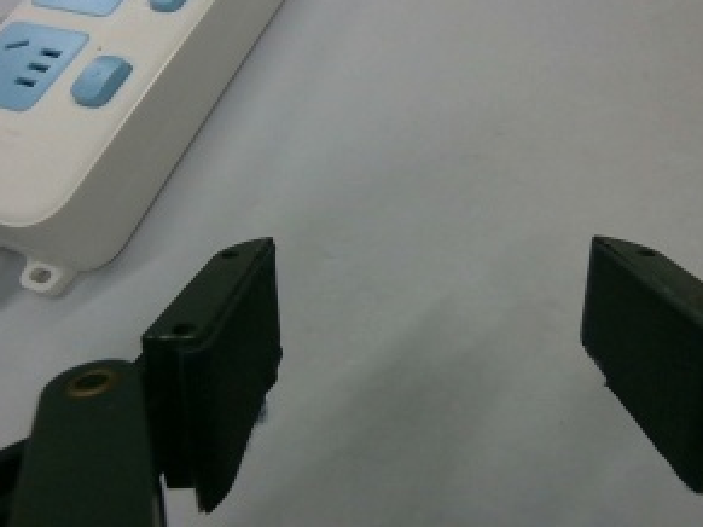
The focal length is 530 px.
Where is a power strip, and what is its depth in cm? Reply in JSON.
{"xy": [35, 155], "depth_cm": 14.4}
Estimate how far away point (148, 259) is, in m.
0.16
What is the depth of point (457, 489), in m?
0.12
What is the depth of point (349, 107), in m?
0.18
